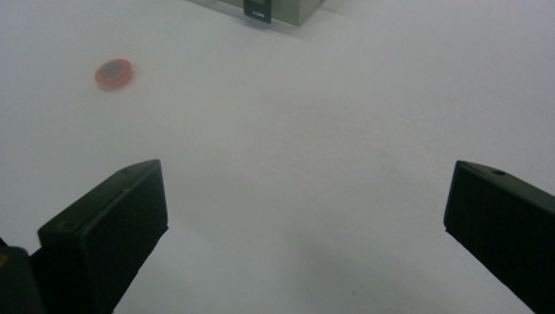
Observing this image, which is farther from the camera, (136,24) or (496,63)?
(136,24)

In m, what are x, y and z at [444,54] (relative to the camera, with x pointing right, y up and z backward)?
(0.131, 0.080, -0.222)

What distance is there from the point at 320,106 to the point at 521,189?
141mm

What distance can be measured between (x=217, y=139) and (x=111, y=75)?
4.32 inches

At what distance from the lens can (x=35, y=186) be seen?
18.2cm

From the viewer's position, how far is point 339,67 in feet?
0.72

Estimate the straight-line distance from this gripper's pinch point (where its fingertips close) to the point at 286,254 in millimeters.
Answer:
61

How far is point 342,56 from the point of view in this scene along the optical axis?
0.744 feet

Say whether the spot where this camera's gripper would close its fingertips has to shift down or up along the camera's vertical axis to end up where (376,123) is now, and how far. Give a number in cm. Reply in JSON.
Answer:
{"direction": "up", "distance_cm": 2.9}

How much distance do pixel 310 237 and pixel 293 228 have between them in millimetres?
11

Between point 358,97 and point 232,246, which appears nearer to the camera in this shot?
point 232,246

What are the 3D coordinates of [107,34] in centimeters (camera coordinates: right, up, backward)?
(-15.6, 11.3, -26.1)

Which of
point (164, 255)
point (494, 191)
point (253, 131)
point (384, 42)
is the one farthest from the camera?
point (384, 42)

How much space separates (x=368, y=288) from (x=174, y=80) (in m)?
0.20

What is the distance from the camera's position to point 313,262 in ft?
0.49

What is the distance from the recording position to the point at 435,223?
0.512 ft

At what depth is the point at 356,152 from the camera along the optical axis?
18.2cm

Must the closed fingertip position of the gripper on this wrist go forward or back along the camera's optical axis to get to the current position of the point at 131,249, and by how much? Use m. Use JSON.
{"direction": "back", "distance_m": 0.041}

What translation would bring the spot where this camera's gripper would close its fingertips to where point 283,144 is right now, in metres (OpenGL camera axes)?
(-0.005, 0.015, -0.076)

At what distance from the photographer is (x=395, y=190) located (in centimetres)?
16.7

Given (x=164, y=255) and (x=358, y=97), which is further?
(x=358, y=97)

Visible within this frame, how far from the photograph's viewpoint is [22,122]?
0.21m

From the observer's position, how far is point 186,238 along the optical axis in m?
0.16

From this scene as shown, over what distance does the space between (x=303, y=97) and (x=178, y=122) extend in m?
0.09

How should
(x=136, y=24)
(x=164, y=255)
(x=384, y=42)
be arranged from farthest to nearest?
(x=136, y=24), (x=384, y=42), (x=164, y=255)

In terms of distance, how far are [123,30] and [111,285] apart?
0.27 meters

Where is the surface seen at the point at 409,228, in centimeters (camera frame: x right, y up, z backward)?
(7.2, -3.9, -15.6)
